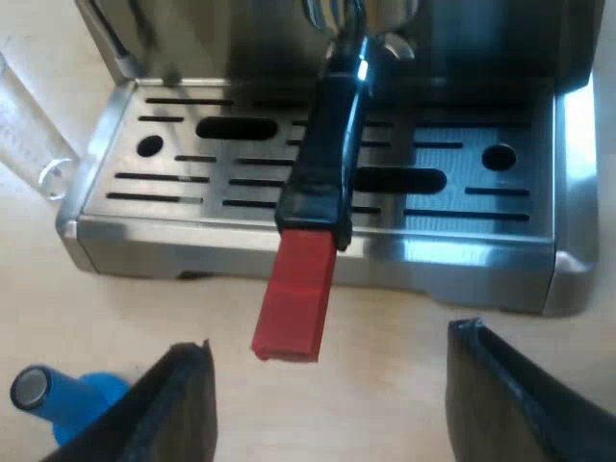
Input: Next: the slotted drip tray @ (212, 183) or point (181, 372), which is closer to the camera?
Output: Point (181, 372).
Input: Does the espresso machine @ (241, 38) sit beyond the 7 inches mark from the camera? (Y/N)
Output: Y.
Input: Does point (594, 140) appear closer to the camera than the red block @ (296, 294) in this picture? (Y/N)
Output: N.
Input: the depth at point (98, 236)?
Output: Around 36.7 centimeters.
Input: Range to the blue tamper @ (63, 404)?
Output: Around 31.3 centimeters.
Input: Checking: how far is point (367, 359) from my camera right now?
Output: Around 35.0 centimeters.
